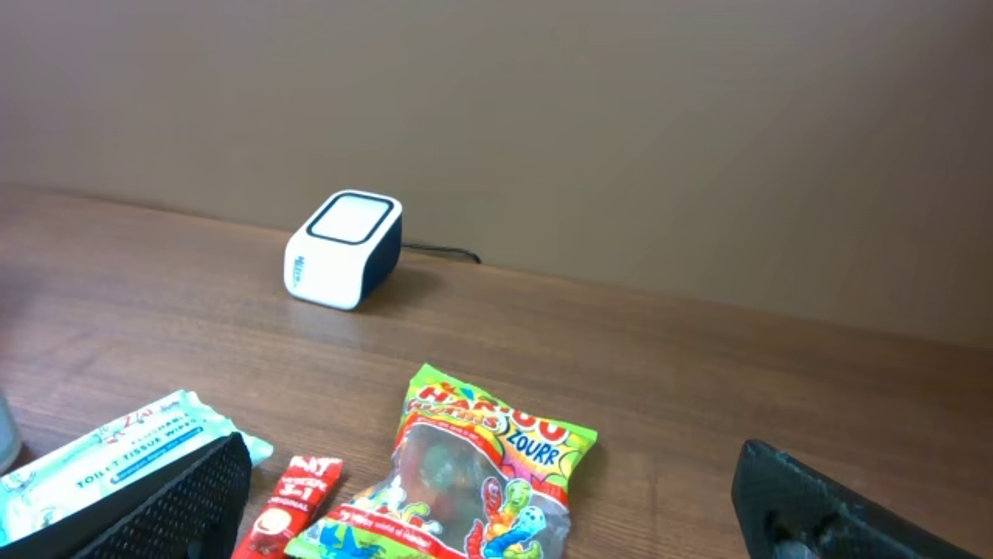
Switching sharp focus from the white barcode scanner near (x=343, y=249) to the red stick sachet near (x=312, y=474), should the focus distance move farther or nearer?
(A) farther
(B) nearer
(B) nearer
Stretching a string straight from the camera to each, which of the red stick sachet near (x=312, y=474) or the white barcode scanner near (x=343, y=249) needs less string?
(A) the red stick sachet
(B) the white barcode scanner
(A) the red stick sachet
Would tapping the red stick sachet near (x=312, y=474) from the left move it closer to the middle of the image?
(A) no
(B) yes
(B) yes
